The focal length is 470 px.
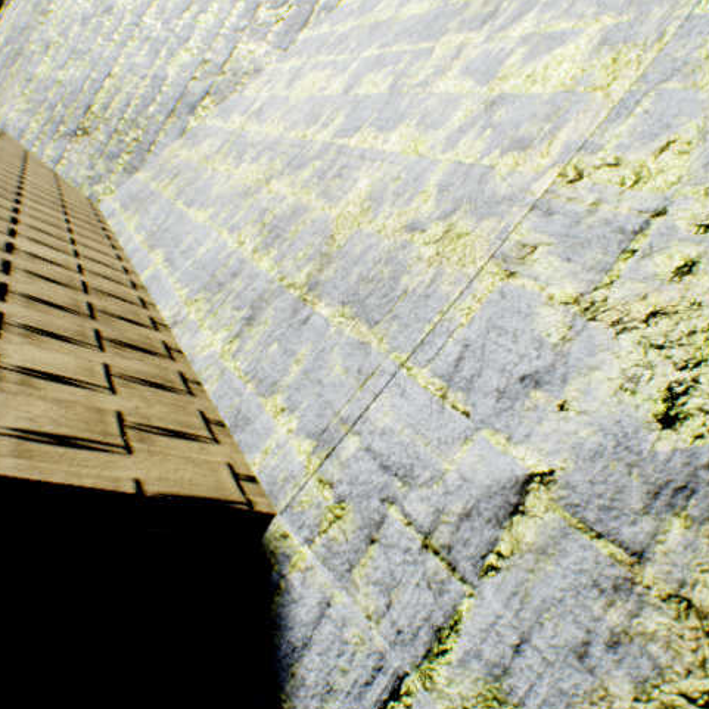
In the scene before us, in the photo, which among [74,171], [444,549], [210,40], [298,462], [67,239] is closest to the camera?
[444,549]

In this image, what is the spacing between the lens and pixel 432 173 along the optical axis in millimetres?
1746

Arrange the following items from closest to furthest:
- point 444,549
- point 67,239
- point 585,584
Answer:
point 585,584
point 444,549
point 67,239

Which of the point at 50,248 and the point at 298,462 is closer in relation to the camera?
the point at 298,462

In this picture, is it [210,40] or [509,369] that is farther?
[210,40]

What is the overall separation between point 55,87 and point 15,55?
1872mm

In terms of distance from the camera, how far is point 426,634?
1.01m

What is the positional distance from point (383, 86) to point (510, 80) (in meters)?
0.91

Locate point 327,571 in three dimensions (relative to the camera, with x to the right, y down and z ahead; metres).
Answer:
(-0.06, 0.53, 1.20)

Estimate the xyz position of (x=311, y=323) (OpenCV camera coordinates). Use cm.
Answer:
(-15, -11, 170)

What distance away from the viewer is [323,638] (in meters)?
1.15

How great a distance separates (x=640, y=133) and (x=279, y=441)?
1384mm

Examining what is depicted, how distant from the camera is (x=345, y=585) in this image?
1.16m

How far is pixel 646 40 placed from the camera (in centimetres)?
141

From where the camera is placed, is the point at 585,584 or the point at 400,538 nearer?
the point at 585,584

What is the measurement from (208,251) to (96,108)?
445 centimetres

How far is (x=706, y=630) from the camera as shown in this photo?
2.43 feet

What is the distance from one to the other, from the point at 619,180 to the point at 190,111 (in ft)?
15.2

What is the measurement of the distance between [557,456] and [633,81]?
122cm

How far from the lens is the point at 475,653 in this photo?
3.11ft

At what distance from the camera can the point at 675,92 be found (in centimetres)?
123

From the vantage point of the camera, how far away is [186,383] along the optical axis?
1846 mm

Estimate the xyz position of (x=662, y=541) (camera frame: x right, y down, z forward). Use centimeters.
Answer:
(54, 33, 80)
